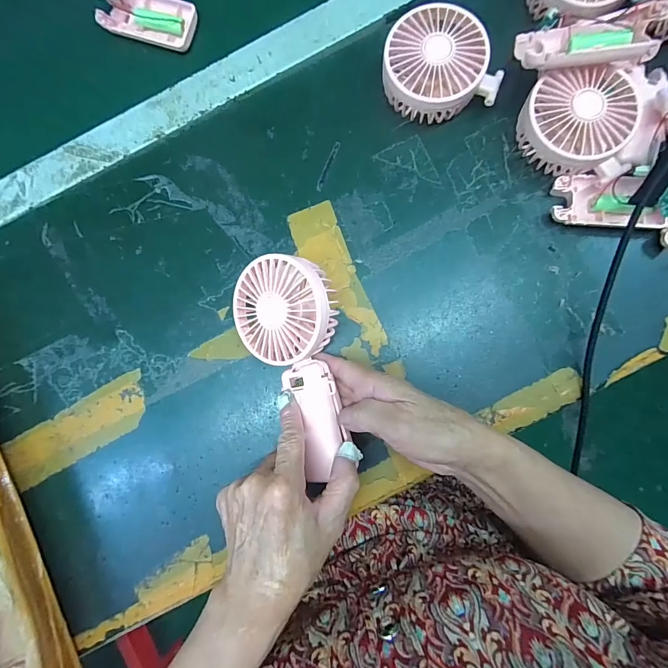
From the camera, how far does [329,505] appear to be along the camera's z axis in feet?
0.820

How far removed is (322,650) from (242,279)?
0.262m

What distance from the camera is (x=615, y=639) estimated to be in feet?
0.644

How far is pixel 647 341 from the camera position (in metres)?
0.323

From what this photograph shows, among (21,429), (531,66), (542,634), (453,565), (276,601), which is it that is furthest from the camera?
(21,429)

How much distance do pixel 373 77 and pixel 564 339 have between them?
30.3 centimetres

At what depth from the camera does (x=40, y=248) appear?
0.356 metres

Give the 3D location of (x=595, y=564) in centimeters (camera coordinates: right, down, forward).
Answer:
(18.8, 16.6, 26.4)

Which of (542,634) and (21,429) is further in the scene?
(21,429)

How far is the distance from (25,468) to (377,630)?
344 mm

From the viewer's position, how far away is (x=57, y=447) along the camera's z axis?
34.4 centimetres

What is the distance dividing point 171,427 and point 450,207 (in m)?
0.330

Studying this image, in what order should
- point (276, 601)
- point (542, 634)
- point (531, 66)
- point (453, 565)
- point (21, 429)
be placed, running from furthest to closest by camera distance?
point (21, 429), point (531, 66), point (453, 565), point (276, 601), point (542, 634)

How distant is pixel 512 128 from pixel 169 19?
34.6 centimetres

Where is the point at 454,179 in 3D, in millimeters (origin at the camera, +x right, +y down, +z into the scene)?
(113, -145, 343)

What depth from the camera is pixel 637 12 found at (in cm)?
30.3

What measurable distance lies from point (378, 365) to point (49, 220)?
1.144 ft

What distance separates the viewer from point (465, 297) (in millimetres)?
334

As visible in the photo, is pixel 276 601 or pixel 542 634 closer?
pixel 542 634

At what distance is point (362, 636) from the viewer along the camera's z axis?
0.229 metres

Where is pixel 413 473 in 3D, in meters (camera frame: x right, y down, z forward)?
(0.070, 0.123, 0.323)

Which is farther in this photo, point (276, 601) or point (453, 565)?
point (453, 565)

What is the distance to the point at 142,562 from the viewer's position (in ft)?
1.098
